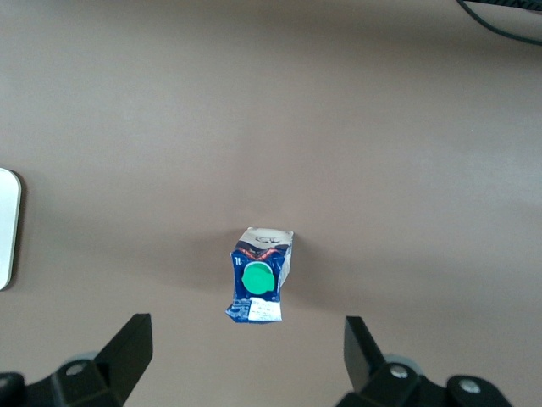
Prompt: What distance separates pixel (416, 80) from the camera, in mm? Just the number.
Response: 501

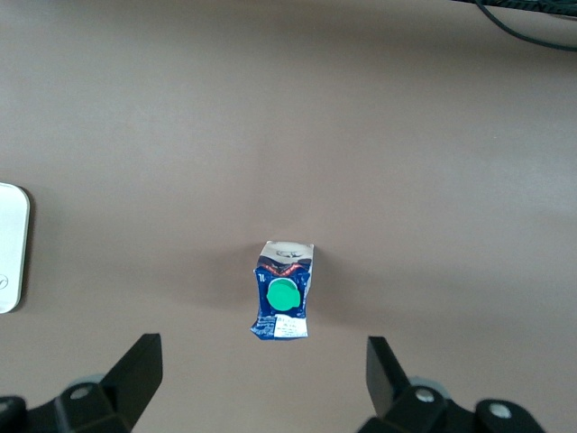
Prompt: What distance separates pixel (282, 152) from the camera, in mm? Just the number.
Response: 543

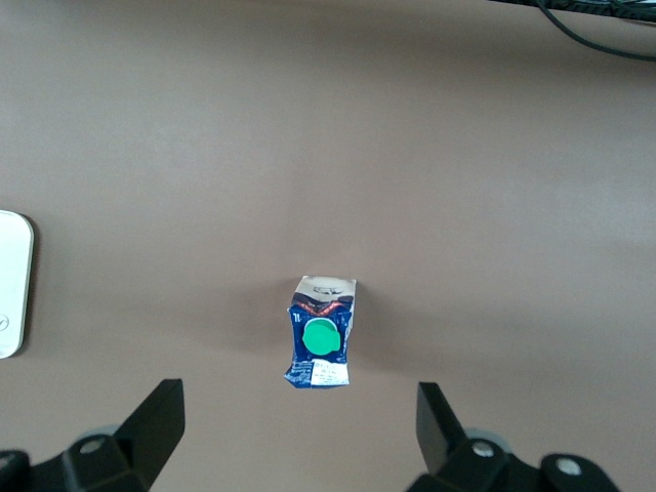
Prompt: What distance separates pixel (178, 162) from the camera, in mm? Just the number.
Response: 554

